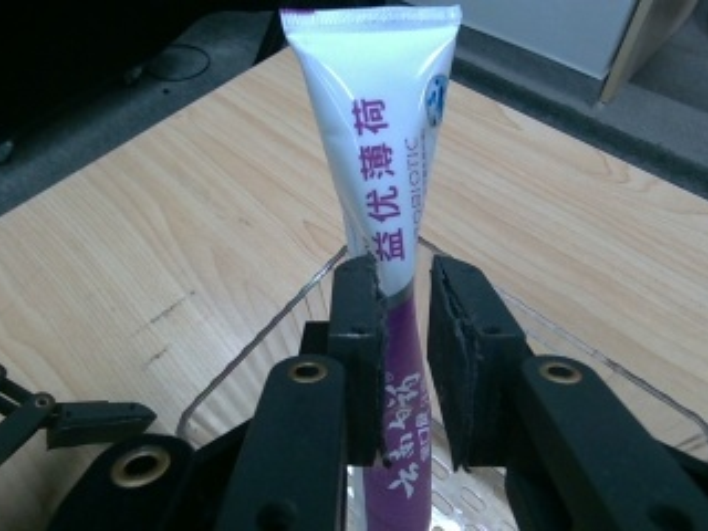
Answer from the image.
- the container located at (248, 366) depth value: 243 mm
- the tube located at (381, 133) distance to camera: 90 mm
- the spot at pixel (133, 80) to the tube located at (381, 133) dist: 1623 mm
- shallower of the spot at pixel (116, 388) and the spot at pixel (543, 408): The spot at pixel (543, 408)
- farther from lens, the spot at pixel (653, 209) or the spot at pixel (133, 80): The spot at pixel (133, 80)
